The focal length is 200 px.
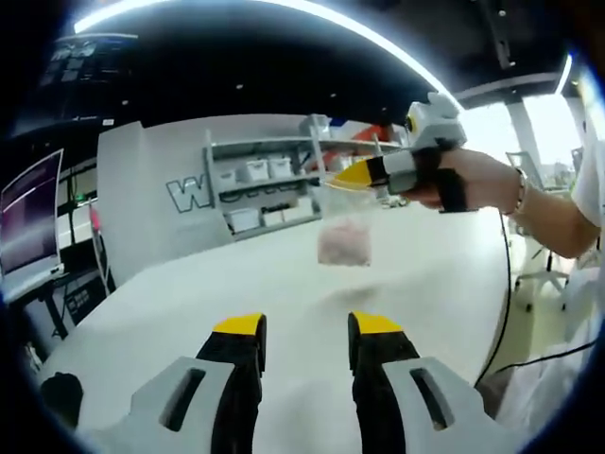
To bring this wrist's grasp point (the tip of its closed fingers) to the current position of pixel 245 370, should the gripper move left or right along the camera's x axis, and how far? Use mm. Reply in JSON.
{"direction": "left", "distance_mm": 21}

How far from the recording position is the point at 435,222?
519 millimetres

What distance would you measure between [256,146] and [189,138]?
1.067m

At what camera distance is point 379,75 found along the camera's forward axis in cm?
251.7

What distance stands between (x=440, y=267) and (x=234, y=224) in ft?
8.098

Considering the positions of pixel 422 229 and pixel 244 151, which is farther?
pixel 244 151

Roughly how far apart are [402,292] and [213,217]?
1534 mm

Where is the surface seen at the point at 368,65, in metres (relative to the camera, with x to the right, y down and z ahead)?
(0.973, -2.514, 2.268)

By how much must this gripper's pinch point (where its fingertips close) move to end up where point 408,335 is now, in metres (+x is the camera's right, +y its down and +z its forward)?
(0.093, 0.044, 0.016)

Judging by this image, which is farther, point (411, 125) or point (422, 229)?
point (422, 229)

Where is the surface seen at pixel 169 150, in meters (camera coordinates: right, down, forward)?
(-1.926, -1.076, 2.212)

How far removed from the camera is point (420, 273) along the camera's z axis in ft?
0.814

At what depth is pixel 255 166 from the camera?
229.1 cm

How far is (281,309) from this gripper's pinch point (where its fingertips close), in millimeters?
141

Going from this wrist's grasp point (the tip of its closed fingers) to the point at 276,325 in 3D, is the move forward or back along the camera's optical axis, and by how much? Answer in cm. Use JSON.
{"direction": "forward", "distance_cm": 8.6}

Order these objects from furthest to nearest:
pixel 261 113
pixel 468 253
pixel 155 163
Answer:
pixel 261 113
pixel 155 163
pixel 468 253

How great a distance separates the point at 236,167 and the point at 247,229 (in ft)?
3.014

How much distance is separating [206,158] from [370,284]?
9.655 feet

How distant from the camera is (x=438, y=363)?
0.049 metres

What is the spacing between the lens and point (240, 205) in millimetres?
2773

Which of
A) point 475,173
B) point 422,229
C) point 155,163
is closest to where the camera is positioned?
point 475,173

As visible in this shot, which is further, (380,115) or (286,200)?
(380,115)

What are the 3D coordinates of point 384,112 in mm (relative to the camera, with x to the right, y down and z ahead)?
(1782, -2610, 3776)

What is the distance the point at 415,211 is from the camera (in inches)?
32.68

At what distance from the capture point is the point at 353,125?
4.022 metres

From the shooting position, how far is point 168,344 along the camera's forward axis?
6.89 inches

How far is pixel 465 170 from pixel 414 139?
0.074m
